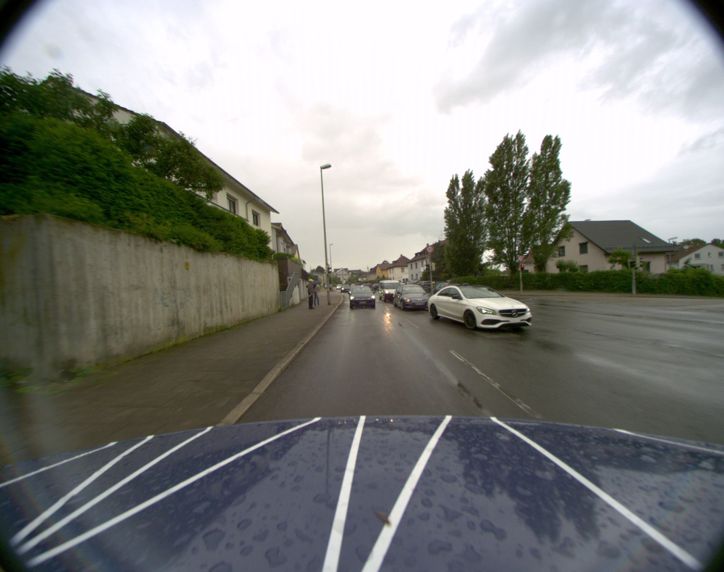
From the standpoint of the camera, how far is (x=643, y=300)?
16.1m

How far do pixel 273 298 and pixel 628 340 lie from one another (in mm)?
13921

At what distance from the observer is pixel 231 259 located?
9.60 metres

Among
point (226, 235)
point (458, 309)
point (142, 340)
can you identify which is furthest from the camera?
point (226, 235)

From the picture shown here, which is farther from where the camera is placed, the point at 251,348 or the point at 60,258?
the point at 251,348

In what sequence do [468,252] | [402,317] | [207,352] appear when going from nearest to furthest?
[207,352] → [402,317] → [468,252]

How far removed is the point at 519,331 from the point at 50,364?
9.85 m

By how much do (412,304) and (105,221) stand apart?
1190 cm

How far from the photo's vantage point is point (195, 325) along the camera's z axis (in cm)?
727

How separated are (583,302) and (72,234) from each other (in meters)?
22.2

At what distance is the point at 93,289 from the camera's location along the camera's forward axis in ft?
15.0

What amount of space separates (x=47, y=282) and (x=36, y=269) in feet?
0.82

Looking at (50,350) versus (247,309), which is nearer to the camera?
(50,350)

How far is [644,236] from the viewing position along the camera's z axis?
103ft

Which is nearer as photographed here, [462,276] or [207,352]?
[207,352]

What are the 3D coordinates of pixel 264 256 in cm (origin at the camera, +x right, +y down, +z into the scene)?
(-525, -172, 1352)

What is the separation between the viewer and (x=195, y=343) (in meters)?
7.26

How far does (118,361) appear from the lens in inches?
196

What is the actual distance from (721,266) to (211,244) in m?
102

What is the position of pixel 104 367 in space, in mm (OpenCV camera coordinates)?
(-4787, 1450, 4695)

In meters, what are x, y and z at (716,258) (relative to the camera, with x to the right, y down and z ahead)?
(82.21, -7.01, 59.12)

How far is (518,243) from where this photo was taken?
2747cm

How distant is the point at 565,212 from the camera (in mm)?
23935
